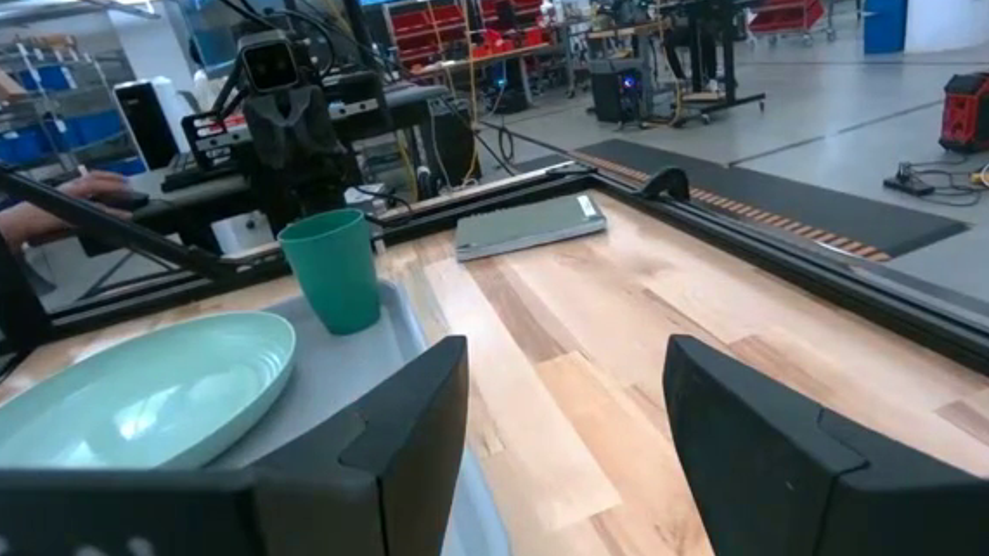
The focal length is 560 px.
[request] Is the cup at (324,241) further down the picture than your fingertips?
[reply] no
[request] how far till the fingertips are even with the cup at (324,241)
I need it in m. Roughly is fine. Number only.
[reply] 0.37
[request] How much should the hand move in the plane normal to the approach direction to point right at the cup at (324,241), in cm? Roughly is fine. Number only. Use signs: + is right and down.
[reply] [-18, 10]
